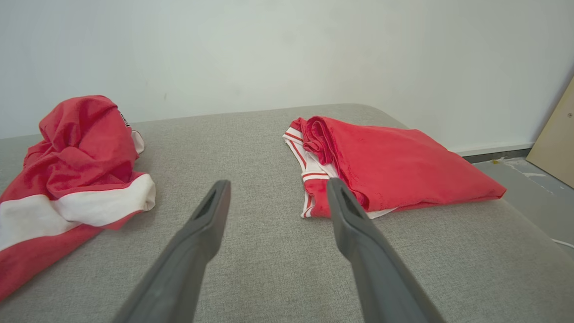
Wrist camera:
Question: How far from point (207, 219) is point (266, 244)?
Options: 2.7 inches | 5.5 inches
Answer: 5.5 inches

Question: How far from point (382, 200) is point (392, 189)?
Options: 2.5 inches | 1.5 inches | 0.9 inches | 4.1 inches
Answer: 0.9 inches

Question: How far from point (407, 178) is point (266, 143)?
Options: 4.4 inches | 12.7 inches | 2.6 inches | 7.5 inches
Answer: 7.5 inches

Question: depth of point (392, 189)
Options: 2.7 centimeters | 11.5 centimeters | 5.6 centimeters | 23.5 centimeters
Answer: 23.5 centimeters

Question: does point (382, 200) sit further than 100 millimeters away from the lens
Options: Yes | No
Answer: Yes

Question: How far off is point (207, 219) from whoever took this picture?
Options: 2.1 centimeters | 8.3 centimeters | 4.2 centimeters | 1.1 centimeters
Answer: 8.3 centimeters

